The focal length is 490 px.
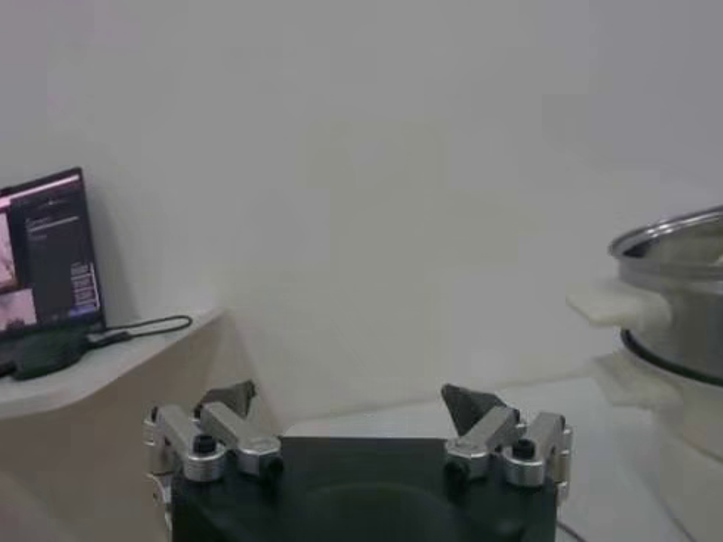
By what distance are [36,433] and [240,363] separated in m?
0.425

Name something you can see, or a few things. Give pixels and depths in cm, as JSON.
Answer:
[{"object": "laptop", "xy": [0, 271], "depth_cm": 78.0}]

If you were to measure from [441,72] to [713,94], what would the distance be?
0.335 metres

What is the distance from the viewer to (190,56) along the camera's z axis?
0.728 metres

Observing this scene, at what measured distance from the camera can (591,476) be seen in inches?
18.57

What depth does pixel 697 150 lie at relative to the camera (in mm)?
634

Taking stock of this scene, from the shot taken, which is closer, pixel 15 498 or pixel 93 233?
pixel 93 233

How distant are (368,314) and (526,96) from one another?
0.370m

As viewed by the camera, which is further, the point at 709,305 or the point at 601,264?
the point at 601,264

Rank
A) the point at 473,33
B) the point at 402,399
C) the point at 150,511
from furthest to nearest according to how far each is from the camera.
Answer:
the point at 150,511
the point at 402,399
the point at 473,33

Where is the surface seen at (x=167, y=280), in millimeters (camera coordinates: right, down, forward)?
(-317, 16, 769)

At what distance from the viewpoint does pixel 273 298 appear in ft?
2.442

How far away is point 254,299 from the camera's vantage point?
749 millimetres

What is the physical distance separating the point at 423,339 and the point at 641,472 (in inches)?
12.53

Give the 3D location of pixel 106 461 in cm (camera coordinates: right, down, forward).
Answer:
(-44.5, 33.2, 81.1)

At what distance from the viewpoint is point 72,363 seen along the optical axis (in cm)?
52.7

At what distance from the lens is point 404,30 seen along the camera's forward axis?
67.6 cm

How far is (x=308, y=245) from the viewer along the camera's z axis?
2.387 feet
